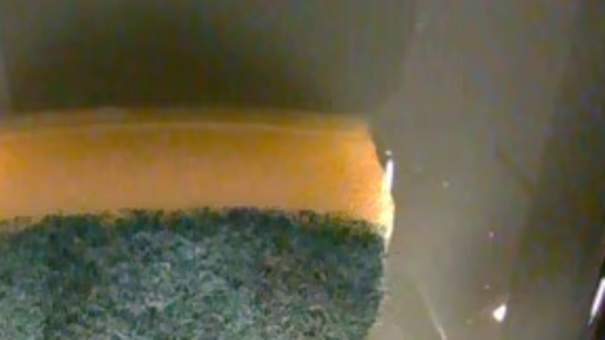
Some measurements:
(1) Let me know the depth of the sponge at x=156, y=328. (in millimetres)
Solution: approximately 78 mm
(2) How far does the camera sit from the point at x=263, y=217, in millimetres?
Solution: approximately 74 mm
(3) Range to the point at x=242, y=154, in millimetres?
Solution: approximately 83 mm
(4) What's the camera's distance to the point at x=381, y=85, in millimetres?
Solution: approximately 90 mm
(5) Camera-to-point at x=469, y=93 range, in millimetres?
Solution: approximately 92 mm
(6) Give me the range from the camera to the point at x=51, y=143. (in millimetres)
Solution: approximately 82 mm
(7) distance camera the point at x=414, y=66
(in millimetres)
Solution: approximately 89 mm
